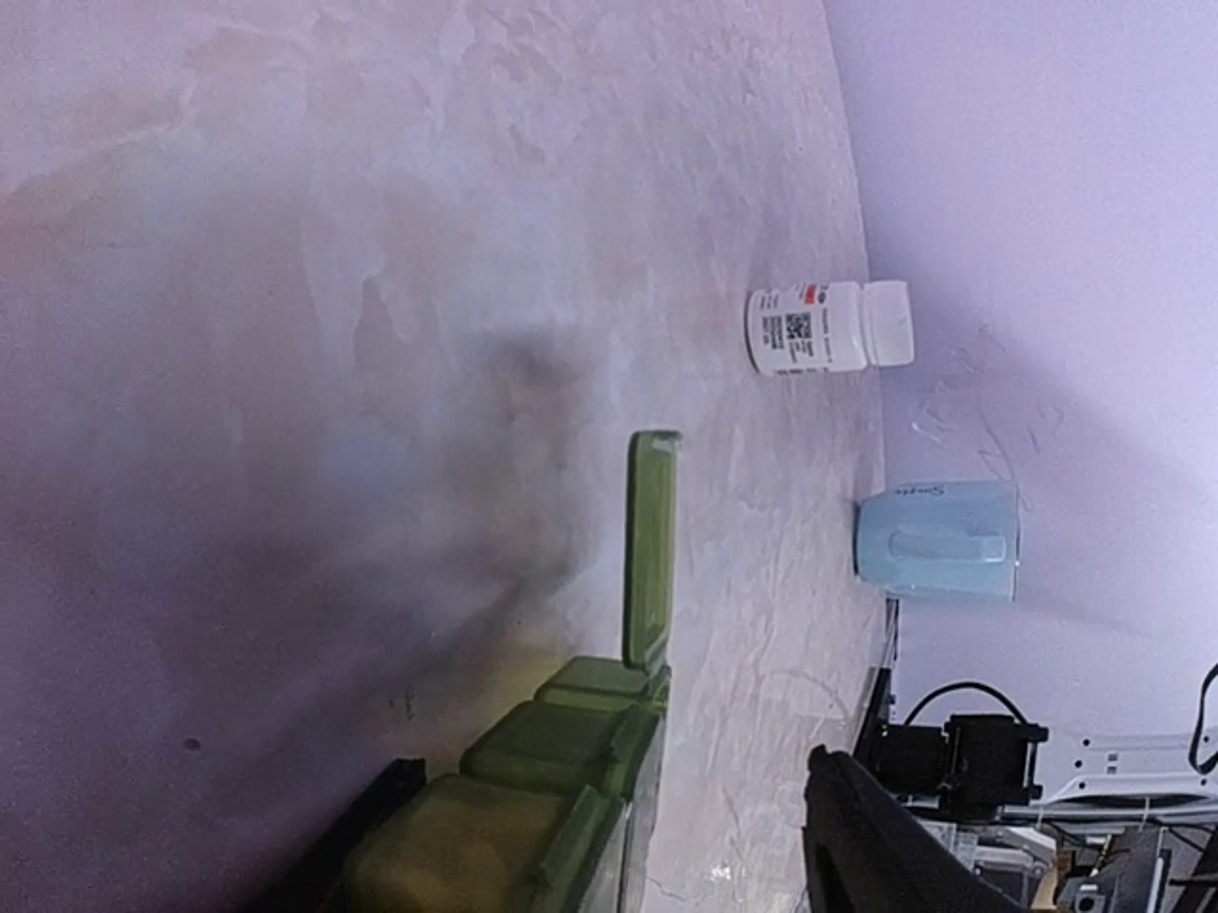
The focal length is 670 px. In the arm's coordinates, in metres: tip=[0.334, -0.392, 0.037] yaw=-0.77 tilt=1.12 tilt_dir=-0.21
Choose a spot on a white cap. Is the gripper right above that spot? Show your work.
White cap: pixel (885, 299)
Where the gripper would land: (472, 752)
Error right in the image: about 0.146 m
Error up in the image: about 0.108 m
Image right, in the arm's axes = (cos(yaw), sin(yaw)) = (cos(-0.77), sin(-0.77)) = (0.718, -0.696)
Image up, in the arm's axes = (-sin(yaw), cos(yaw)) = (0.696, 0.718)
Move = error right * image right + error up * image up = 0.146 * (0.718, -0.696) + 0.108 * (0.696, 0.718) = (0.180, -0.024) m
New position = tip + move = (0.334, -0.392) + (0.180, -0.024) = (0.514, -0.416) m
Distance to move = sqrt(0.180^2 + (-0.024)^2) = 0.182 m
Lined up (within 0.02 m)? 0.182 >= 0.02, so no
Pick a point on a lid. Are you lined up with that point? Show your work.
Lid: pixel (653, 447)
Where the gripper would land: (472, 752)
Error right in the image: about 0.011 m
Error up in the image: about 0.053 m
Image right, in the arm's axes = (cos(yaw), sin(yaw)) = (cos(-0.77), sin(-0.77)) = (0.718, -0.696)
Image up, in the arm's axes = (-sin(yaw), cos(yaw)) = (0.696, 0.718)
Move = error right * image right + error up * image up = 0.011 * (0.718, -0.696) + 0.053 * (0.696, 0.718) = (0.045, 0.030) m
New position = tip + move = (0.334, -0.392) + (0.045, 0.030) = (0.379, -0.362) m
Distance to move = sqrt(0.045^2 + 0.030^2) = 0.054 m
Lined up (within 0.02 m)? 0.054 >= 0.02, so no
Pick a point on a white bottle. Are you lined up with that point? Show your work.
White bottle: pixel (840, 324)
Where the gripper would land: (472, 752)
Error right in the image: about 0.144 m
Error up in the image: about 0.100 m
Image right, in the arm's axes = (cos(yaw), sin(yaw)) = (cos(-0.77), sin(-0.77)) = (0.718, -0.696)
Image up, in the arm's axes = (-sin(yaw), cos(yaw)) = (0.696, 0.718)
Move = error right * image right + error up * image up = 0.144 * (0.718, -0.696) + 0.100 * (0.696, 0.718) = (0.173, -0.028) m
New position = tip + move = (0.334, -0.392) + (0.173, -0.028) = (0.507, -0.420) m
Distance to move = sqrt(0.173^2 + (-0.028)^2) = 0.175 m
Lined up (within 0.02 m)? 0.175 >= 0.02, so no
